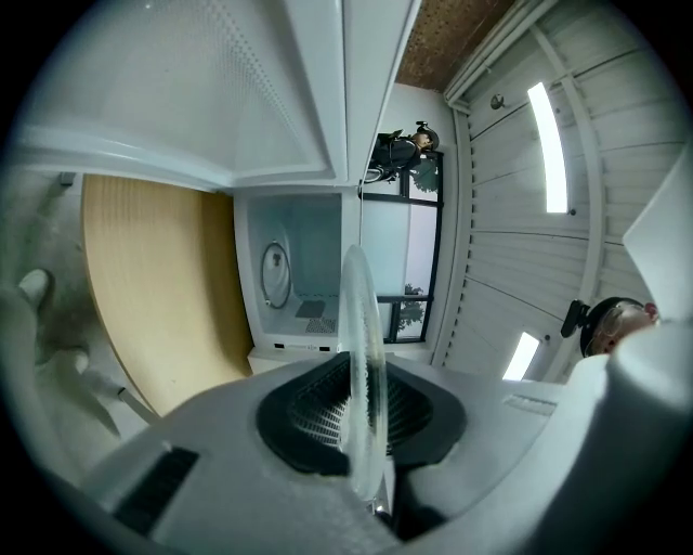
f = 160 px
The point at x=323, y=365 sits 87 millimetres from the camera.
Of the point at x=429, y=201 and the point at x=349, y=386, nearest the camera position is the point at x=349, y=386.
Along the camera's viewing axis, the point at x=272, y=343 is 325 millimetres out.
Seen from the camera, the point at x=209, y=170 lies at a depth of 139 millimetres.
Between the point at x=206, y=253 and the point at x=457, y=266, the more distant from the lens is the point at x=457, y=266.
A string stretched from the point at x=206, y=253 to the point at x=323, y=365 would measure 260 millimetres.
